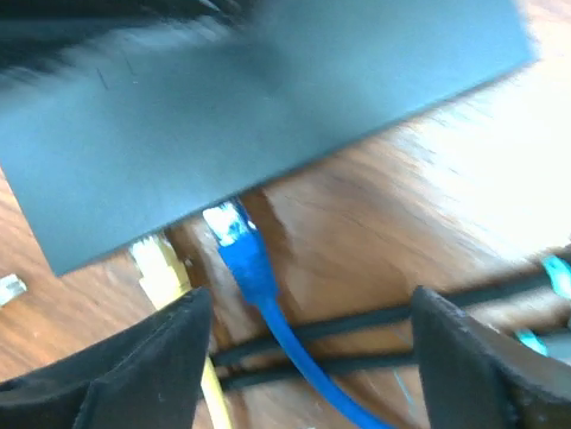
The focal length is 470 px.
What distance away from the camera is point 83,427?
6.8 cm

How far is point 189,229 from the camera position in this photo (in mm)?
171

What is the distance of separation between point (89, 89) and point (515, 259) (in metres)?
0.145

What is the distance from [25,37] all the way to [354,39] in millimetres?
87

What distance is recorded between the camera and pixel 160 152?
143 millimetres

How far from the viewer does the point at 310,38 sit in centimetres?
13.1

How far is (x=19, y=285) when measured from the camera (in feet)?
0.608

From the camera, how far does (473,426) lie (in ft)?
0.285

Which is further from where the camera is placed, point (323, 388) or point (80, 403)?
point (323, 388)

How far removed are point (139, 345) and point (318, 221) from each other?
0.080 metres

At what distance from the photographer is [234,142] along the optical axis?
0.454 feet

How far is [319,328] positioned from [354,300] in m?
0.016

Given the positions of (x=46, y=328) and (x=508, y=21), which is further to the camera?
(x=46, y=328)

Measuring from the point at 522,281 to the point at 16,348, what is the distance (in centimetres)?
19.4

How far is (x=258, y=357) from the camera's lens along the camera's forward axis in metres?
0.170

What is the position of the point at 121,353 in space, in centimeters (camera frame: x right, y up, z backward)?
(-3.2, -2.8, -9.3)

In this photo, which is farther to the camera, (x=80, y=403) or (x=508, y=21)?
(x=508, y=21)

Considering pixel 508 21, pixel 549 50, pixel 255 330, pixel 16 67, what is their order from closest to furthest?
pixel 16 67
pixel 508 21
pixel 549 50
pixel 255 330

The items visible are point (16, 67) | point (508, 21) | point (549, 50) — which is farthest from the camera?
point (549, 50)

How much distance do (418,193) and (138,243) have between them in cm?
9.4

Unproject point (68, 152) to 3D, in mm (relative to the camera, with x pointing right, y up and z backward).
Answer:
(-67, 19, -149)

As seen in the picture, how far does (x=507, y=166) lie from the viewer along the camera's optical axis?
5.81 inches

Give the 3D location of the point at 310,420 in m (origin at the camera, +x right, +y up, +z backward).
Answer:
(0.009, -0.077, -0.170)
